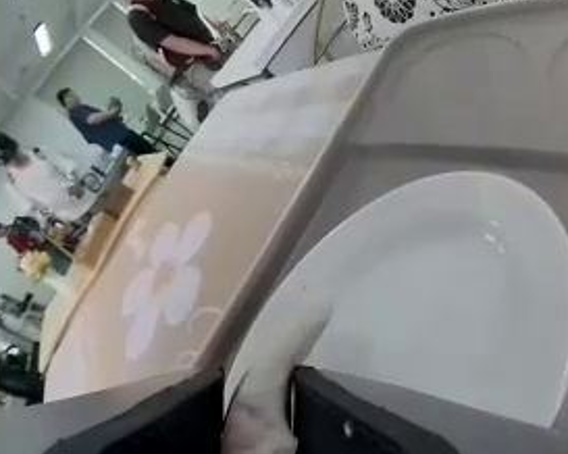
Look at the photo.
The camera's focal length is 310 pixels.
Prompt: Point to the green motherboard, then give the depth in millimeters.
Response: not in view

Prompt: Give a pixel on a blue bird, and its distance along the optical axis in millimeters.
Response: not in this picture

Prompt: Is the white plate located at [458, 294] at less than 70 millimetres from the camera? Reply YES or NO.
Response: NO

